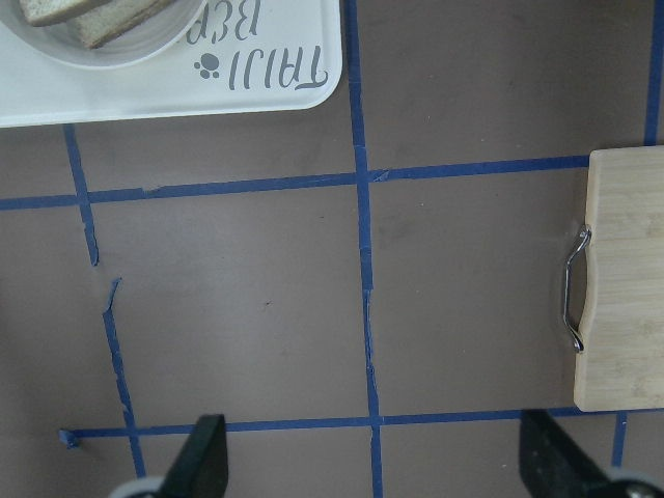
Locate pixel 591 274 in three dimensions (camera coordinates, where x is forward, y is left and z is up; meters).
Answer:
(0.414, -0.222, -0.020)

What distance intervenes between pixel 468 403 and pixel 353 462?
130 millimetres

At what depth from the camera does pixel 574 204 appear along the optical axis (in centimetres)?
40.9

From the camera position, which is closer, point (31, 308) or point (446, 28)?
point (446, 28)

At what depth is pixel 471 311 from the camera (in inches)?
17.27

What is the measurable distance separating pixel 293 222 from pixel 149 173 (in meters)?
0.129

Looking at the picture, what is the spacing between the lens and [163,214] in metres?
0.421

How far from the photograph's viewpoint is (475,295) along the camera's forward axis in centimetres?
43.4

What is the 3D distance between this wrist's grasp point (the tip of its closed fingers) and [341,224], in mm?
273

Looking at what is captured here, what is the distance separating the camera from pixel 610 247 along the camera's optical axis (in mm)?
403

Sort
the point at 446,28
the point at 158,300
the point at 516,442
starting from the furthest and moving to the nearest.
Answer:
the point at 516,442
the point at 158,300
the point at 446,28

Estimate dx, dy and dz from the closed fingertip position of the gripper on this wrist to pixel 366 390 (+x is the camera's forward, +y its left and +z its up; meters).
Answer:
(0.303, -0.020, -0.076)

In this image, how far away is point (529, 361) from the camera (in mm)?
449

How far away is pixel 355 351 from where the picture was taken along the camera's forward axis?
45.3 centimetres

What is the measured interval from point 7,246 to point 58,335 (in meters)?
0.093

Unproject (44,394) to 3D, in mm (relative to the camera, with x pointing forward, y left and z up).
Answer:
(474, 285, -142)

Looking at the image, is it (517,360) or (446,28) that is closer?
(446,28)

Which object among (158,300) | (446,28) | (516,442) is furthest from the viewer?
(516,442)

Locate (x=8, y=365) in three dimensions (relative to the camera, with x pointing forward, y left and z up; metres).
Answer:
(0.465, 0.315, -0.111)

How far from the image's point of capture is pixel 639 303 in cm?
41.6

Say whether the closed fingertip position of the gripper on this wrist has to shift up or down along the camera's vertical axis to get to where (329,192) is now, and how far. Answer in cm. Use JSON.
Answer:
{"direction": "up", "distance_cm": 10.8}

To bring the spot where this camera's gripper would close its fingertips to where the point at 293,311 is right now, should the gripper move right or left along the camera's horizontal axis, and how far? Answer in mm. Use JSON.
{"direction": "left", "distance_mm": 49}

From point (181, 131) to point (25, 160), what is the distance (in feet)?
0.456

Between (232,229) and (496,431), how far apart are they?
31.8 centimetres

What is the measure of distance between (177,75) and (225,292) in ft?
0.619

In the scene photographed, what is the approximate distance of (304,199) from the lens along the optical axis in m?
0.417

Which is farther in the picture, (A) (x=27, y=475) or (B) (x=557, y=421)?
(A) (x=27, y=475)
